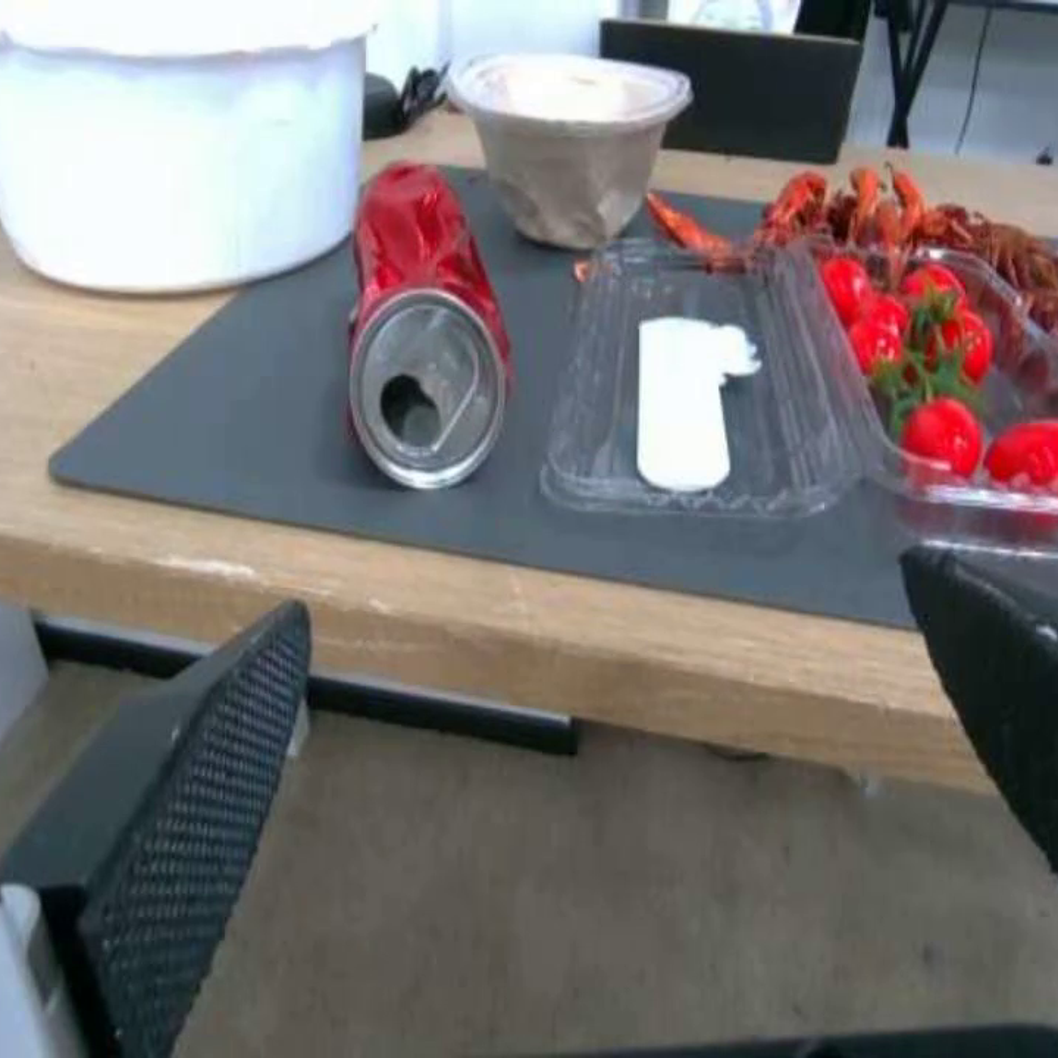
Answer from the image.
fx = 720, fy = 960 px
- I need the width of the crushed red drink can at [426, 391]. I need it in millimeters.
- 51 millimeters
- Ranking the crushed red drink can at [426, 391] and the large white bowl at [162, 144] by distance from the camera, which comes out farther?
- the large white bowl
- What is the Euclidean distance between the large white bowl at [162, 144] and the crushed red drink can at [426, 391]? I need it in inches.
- 7.3 inches
